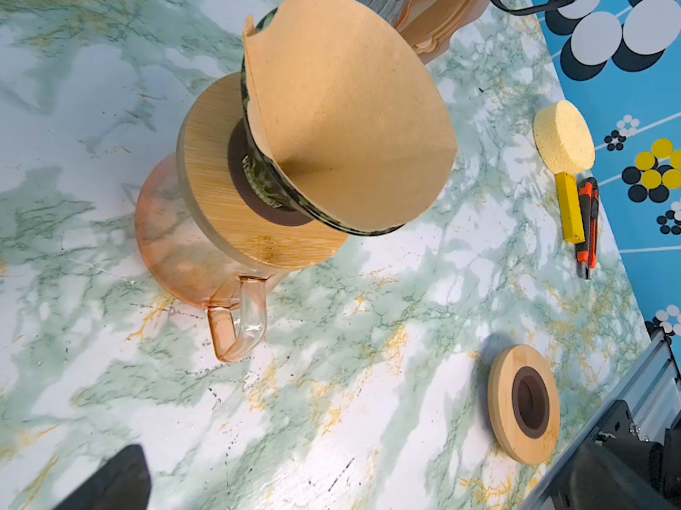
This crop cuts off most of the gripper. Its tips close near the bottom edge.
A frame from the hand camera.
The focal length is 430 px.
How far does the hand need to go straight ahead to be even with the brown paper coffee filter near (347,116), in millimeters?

About 153 mm.

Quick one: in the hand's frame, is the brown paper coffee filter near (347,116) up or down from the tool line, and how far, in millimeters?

32 mm up.

